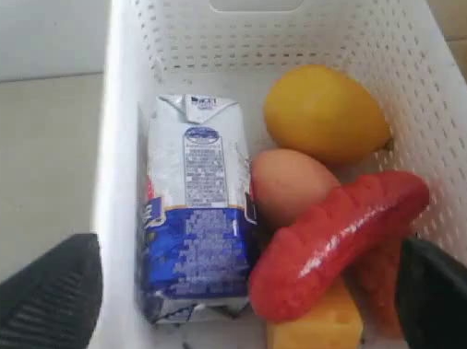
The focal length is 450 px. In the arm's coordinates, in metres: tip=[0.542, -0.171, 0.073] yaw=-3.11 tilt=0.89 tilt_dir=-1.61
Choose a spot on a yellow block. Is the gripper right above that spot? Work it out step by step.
Yellow block: pixel (314, 343)
Where the gripper would land: (233, 329)
Gap right in the image ≈ 0.027 m
Gap up in the image ≈ -0.010 m
Image right, in the arm's axes = (cos(yaw), sin(yaw)) = (cos(-3.11), sin(-3.11)) = (-1.000, -0.032)
Image up, in the arm's axes = (-sin(yaw), cos(yaw)) = (0.032, -1.000)
Move = gap right × image right + gap up × image up = 0.027 × (-1.000, -0.032) + (-0.010) × (0.032, -1.000) = (-0.027, 0.009) m
Target = tip + move = (0.542, -0.171) + (-0.027, 0.009) = (0.515, -0.162) m
Distance to move = √((-0.027)² + 0.009²) = 0.028 m
Lined up (within 0.02 m)? 0.028 ≥ 0.02, so no
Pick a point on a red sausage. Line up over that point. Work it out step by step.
Red sausage: pixel (339, 242)
Where the gripper would land: (233, 329)
Gap right in the image ≈ 0.036 m
Gap up in the image ≈ 0.024 m
Image right, in the arm's axes = (cos(yaw), sin(yaw)) = (cos(-3.11), sin(-3.11)) = (-1.000, -0.032)
Image up, in the arm's axes = (-sin(yaw), cos(yaw)) = (0.032, -1.000)
Move = gap right × image right + gap up × image up = 0.036 × (-1.000, -0.032) + 0.024 × (0.032, -1.000) = (-0.035, -0.025) m
Target = tip + move = (0.542, -0.171) + (-0.035, -0.025) = (0.507, -0.196) m
Distance to move = √((-0.035)² + (-0.025)²) = 0.043 m
Lined up to begin with (within 0.02 m)? 0.043 ≥ 0.02, so no
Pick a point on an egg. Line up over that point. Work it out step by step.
Egg: pixel (289, 184)
Where the gripper would land: (233, 329)
Gap right in the image ≈ 0.023 m
Gap up in the image ≈ 0.060 m
Image right, in the arm's axes = (cos(yaw), sin(yaw)) = (cos(-3.11), sin(-3.11)) = (-1.000, -0.032)
Image up, in the arm's axes = (-sin(yaw), cos(yaw)) = (0.032, -1.000)
Move = gap right × image right + gap up × image up = 0.023 × (-1.000, -0.032) + 0.060 × (0.032, -1.000) = (-0.021, -0.061) m
Target = tip + move = (0.542, -0.171) + (-0.021, -0.061) = (0.521, -0.232) m
Distance to move = √((-0.021)² + (-0.061)²) = 0.065 m
Lined up to begin with (within 0.02 m)? 0.065 ≥ 0.02, so no
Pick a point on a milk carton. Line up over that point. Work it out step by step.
Milk carton: pixel (197, 203)
Where the gripper would land: (233, 329)
Gap right in the image ≈ -0.020 m
Gap up in the image ≈ 0.043 m
Image right, in the arm's axes = (cos(yaw), sin(yaw)) = (cos(-3.11), sin(-3.11)) = (-1.000, -0.032)
Image up, in the arm's axes = (-sin(yaw), cos(yaw)) = (0.032, -1.000)
Move = gap right × image right + gap up × image up = -0.020 × (-1.000, -0.032) + 0.043 × (0.032, -1.000) = (0.021, -0.042) m
Target = tip + move = (0.542, -0.171) + (0.021, -0.042) = (0.563, -0.213) m
Distance to move = √(0.021² + (-0.042)²) = 0.047 m
Lined up to begin with (within 0.02 m)? 0.047 ≥ 0.02, so no
